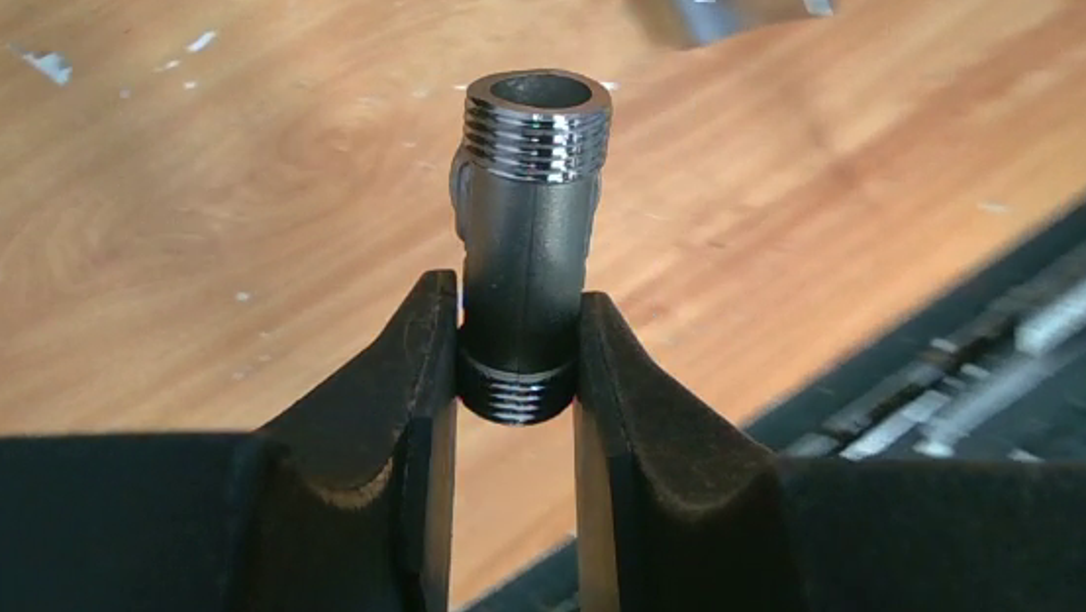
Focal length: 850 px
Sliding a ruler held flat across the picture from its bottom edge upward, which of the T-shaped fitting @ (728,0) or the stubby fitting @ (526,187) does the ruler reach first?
the stubby fitting
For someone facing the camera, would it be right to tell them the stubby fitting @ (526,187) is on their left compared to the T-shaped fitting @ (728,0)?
no
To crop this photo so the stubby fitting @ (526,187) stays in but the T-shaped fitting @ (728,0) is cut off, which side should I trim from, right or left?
right
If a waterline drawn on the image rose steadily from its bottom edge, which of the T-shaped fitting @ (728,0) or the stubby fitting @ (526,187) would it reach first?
the stubby fitting
